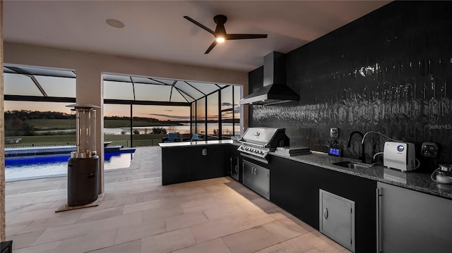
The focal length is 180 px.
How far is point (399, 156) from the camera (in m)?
1.78
